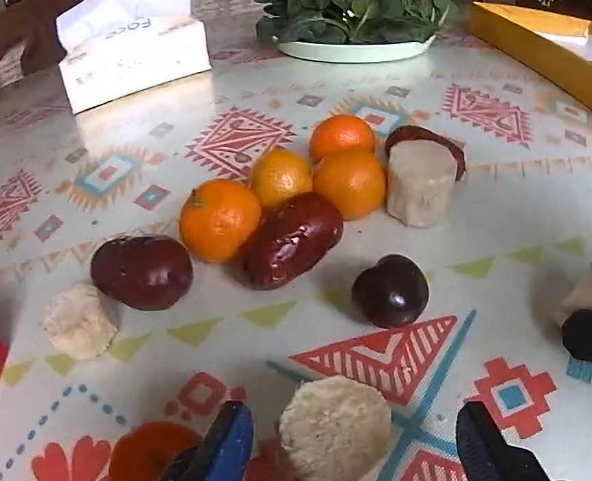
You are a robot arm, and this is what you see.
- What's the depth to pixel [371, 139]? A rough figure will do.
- 21 cm.
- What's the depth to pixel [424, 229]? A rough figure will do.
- 19 cm.
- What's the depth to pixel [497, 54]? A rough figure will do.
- 40 cm.
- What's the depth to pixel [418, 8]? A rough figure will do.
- 37 cm.
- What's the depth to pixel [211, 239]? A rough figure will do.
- 17 cm.
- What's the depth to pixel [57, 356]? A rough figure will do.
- 16 cm.
